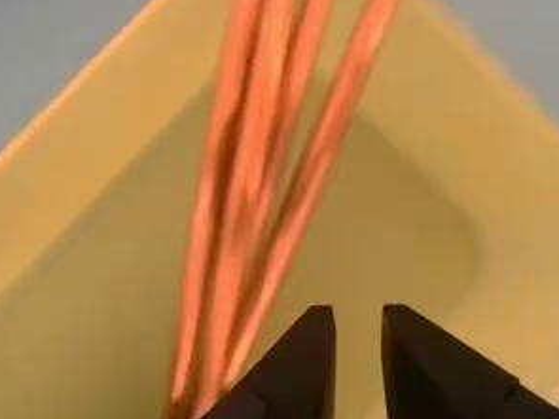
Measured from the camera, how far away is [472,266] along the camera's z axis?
204 millimetres

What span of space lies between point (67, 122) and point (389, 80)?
10.4 centimetres

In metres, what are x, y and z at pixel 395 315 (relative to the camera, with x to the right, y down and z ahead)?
(0.019, 0.017, 0.100)

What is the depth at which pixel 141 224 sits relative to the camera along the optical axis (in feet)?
0.626

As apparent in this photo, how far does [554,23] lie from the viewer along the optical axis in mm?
213

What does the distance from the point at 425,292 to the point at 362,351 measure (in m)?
0.028

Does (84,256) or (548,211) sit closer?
(84,256)

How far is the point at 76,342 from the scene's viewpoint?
18.4cm

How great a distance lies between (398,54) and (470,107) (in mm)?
30

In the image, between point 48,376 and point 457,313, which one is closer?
point 48,376

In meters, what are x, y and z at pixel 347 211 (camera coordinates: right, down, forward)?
(0.022, 0.001, 0.200)

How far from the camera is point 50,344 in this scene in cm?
18.3

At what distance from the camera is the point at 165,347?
7.36 inches

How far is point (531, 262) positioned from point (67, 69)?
0.164 meters

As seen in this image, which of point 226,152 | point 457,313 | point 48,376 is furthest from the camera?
point 457,313

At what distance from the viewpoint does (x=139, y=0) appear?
196 mm

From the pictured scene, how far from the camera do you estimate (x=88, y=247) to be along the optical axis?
0.617ft

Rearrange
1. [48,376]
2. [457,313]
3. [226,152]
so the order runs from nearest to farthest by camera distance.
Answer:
[226,152] < [48,376] < [457,313]

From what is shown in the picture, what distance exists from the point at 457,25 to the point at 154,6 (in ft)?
0.332

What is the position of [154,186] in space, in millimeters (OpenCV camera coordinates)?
(-39, -7, 192)

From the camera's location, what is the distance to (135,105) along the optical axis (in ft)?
0.634

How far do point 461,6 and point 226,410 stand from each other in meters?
0.183

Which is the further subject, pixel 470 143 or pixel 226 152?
pixel 470 143
